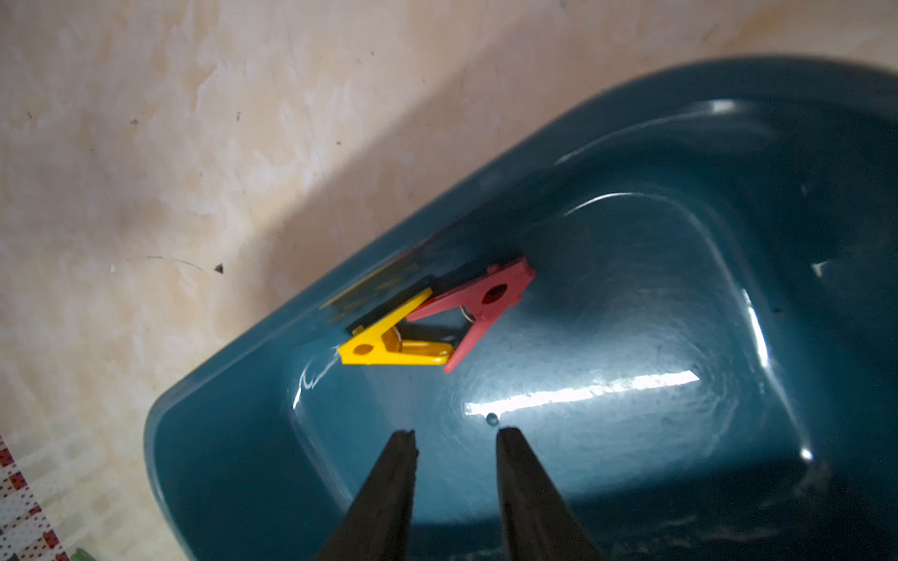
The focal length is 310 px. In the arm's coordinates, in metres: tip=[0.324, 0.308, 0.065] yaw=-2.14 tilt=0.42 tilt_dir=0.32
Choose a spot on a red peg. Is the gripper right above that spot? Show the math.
Red peg: pixel (481, 300)
Spot straight below the gripper: (488, 374)
Offset right in the image ≈ -0.002 m
Offset up in the image ≈ 0.035 m
Image right, in the arm's axes = (cos(yaw), sin(yaw)) = (cos(-2.14), sin(-2.14)) = (-0.539, -0.842)
Image up, in the arm's axes = (-sin(yaw), cos(yaw)) = (0.842, -0.539)
Move = offset right × image right + offset up × image up = -0.002 × (-0.539, -0.842) + 0.035 × (0.842, -0.539) = (0.031, -0.017) m
Target = tip + move = (0.324, 0.308) + (0.031, -0.017) = (0.355, 0.291) m
Length of the move = √(0.031² + (-0.017)²) = 0.035 m
Lined up (within 0.02 m)? 0.035 ≥ 0.02, so no
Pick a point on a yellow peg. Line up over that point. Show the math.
Yellow peg: pixel (388, 352)
Spot straight below the gripper: (488, 374)
Offset right in the image ≈ -0.043 m
Offset up in the image ≈ 0.009 m
Image right, in the arm's axes = (cos(yaw), sin(yaw)) = (cos(-2.14), sin(-2.14)) = (-0.539, -0.842)
Image up, in the arm's axes = (-sin(yaw), cos(yaw)) = (0.842, -0.539)
Move = offset right × image right + offset up × image up = -0.043 × (-0.539, -0.842) + 0.009 × (0.842, -0.539) = (0.031, 0.031) m
Target = tip + move = (0.324, 0.308) + (0.031, 0.031) = (0.355, 0.339) m
Length of the move = √(0.031² + 0.031²) = 0.044 m
Lined up before moving (within 0.02 m)? 0.044 ≥ 0.02, so no
